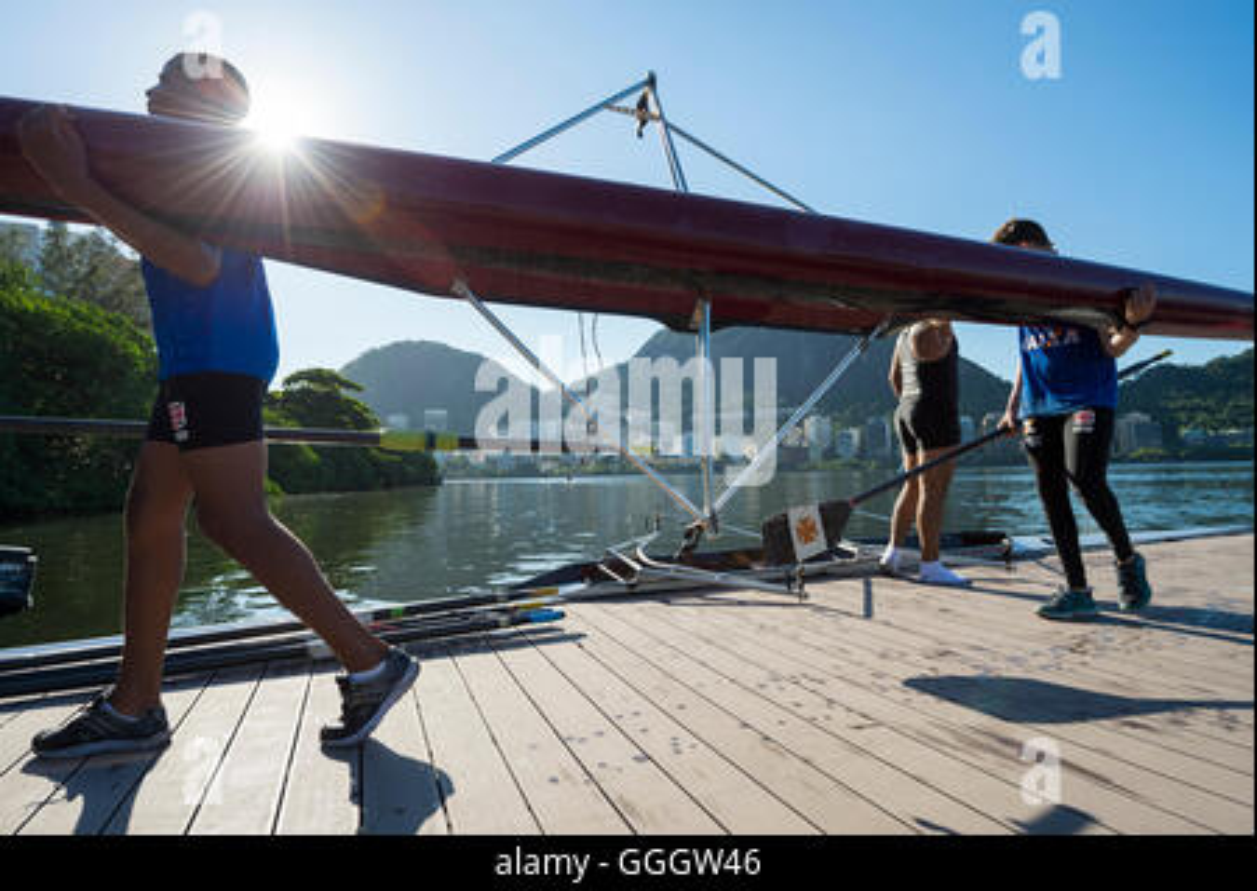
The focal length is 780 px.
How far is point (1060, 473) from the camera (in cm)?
296.7
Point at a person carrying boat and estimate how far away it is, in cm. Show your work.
Position in the image: (199, 439)
Opposite edges: (166, 65), (322, 741)
Size in pixels = sqrt((322 - 166)**2 + (741 - 65)**2) = 694 px
Physical size ~ 152.3 cm
Distance from the camera = focal length * physical size / size in pixels = 780 * 152.3 / 694 = 171.2 cm
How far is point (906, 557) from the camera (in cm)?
388.6
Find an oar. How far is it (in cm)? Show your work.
Position in the image: (844, 506)
Opposite edges: (763, 551), (1169, 350)
Size in pixels = sqrt((1169 - 763)**2 + (551 - 350)**2) = 453 px
Physical size ~ 196.1 cm
Distance from the camera = focal length * physical size / size in pixels = 780 * 196.1 / 453 = 337.7 cm
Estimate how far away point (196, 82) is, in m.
1.709
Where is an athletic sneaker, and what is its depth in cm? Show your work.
Position in the image: (104, 733)
Opposite edges: (32, 741), (168, 724)
Size in pixels = sqrt((168 - 32)**2 + (741 - 724)**2) = 137 px
Physical size ~ 31.4 cm
Distance from the camera = focal length * physical size / size in pixels = 780 * 31.4 / 137 = 178.8 cm
